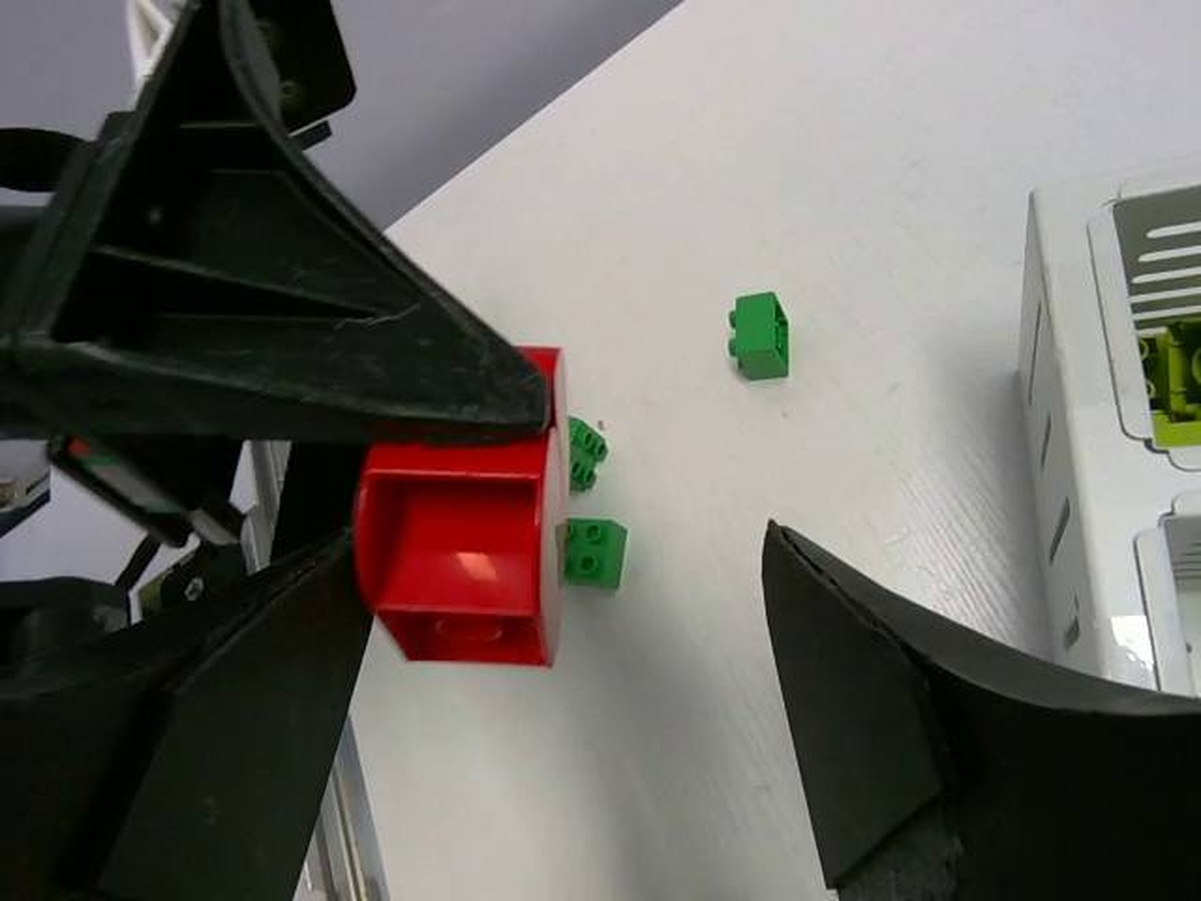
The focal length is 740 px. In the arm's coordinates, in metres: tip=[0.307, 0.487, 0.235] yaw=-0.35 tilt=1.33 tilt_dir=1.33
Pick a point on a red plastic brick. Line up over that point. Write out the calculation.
Red plastic brick: pixel (460, 526)
Going straight down, the gripper lands at: (570, 543)
Error right in the image ≈ -0.010 m
Error up in the image ≈ -0.002 m
Image right, in the arm's axes = (cos(yaw), sin(yaw)) = (cos(-0.35), sin(-0.35)) = (0.939, -0.343)
Image up, in the arm's axes = (-sin(yaw), cos(yaw)) = (0.343, 0.939)
Move = error right * image right + error up * image up = -0.010 * (0.939, -0.343) + (-0.002) * (0.343, 0.939) = (-0.010, 0.002) m
New position = tip + move = (0.307, 0.487) + (-0.010, 0.002) = (0.297, 0.489) m
Distance to move = sqrt((-0.010)^2 + 0.002^2) = 0.010 m
Already lined up (within 0.02 m)? 0.010 < 0.02, so yes
